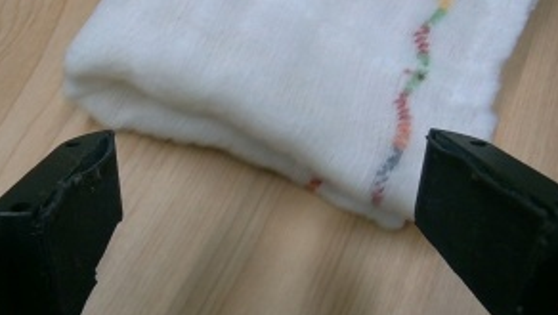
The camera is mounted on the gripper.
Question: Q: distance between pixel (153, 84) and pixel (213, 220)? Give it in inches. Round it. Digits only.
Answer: 2

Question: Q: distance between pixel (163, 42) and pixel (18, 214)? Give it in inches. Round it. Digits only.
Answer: 3

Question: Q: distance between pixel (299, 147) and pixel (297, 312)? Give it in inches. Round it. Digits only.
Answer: 2

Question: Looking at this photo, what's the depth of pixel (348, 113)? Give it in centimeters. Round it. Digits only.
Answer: 13

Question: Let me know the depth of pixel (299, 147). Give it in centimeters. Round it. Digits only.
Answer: 13

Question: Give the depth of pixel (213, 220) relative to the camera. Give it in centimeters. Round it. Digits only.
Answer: 13

